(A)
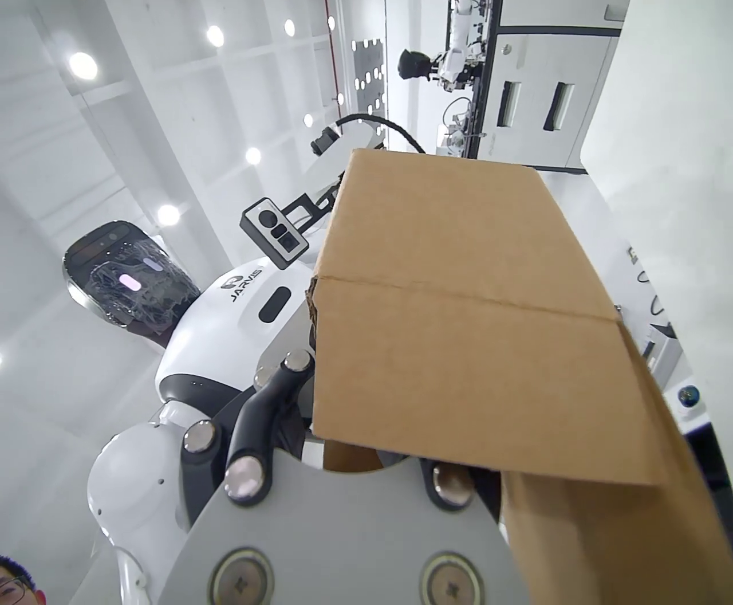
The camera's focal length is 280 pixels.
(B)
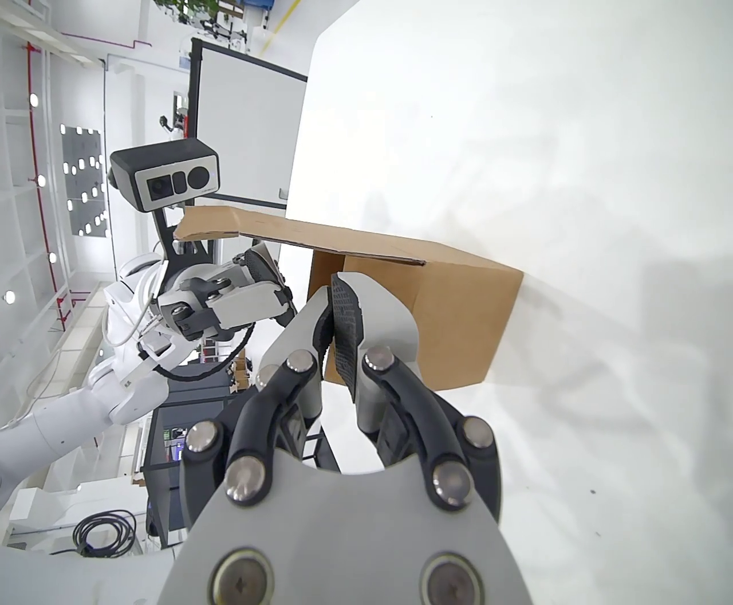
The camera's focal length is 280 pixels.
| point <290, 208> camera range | 0.6 m. |
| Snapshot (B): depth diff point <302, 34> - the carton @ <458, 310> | 2.4 m. |
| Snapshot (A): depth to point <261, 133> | 4.3 m. |
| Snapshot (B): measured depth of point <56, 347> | 4.8 m. |
